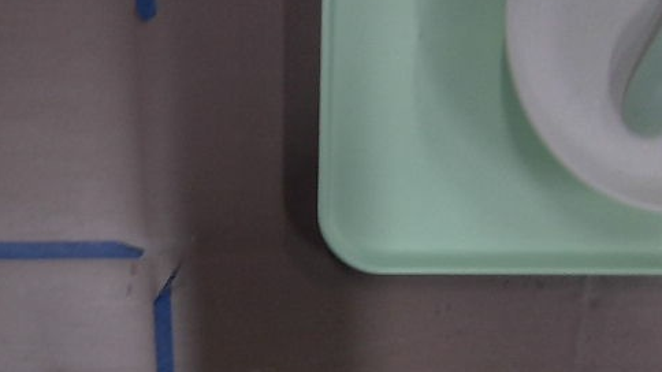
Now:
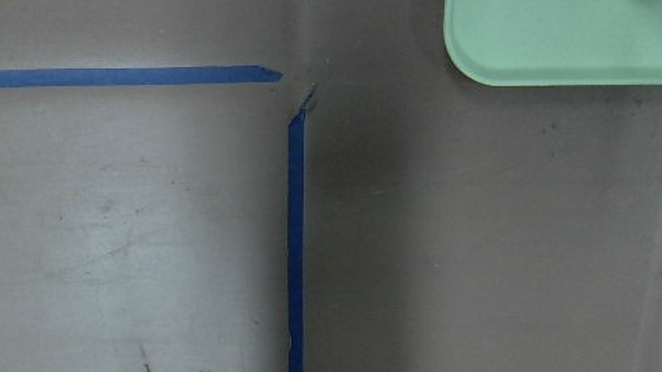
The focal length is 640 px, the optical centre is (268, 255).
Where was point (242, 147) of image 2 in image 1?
[103, 324]
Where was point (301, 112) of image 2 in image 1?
[167, 289]
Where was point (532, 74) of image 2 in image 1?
[423, 255]
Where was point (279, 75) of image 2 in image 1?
[140, 251]
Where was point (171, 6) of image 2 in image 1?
[18, 176]
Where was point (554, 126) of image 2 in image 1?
[449, 308]
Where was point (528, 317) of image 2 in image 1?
out of view
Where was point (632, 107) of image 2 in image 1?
[535, 289]
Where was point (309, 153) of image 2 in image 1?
[178, 332]
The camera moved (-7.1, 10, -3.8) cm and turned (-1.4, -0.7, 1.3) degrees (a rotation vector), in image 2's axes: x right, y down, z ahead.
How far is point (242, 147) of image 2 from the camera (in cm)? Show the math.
Match in image 1: (103, 324)
Lens distortion: small
Without the rotation = (103, 324) rotated by (1.4, 0.7, -1.3) degrees = (113, 312)
Disparity in y = 312 - 147 = 165 px
Pixels from centre = 312 - 255 = 57 px
Depth = (focal length × move down - pixels from centre × move ahead) / disparity = (640 × 10 - 57 × (-3.8)) / 165 = (6400 - (-216.6)) / 165 = 6616.6 / 165 = 40.1 cm
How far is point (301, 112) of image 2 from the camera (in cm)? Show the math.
Match in image 1: (167, 289)
Lens distortion: small
Without the rotation = (167, 289) rotated by (1.4, 0.7, -1.3) degrees = (176, 275)
Disparity in y = 275 - 112 = 163 px
Pixels from centre = 275 - 255 = 20 px
Depth = (focal length × move down - pixels from centre × move ahead) / disparity = (640 × 10 - 20 × (-3.8)) / 163 = (6400 - (-76)) / 163 = 6476 / 163 = 39.7 cm
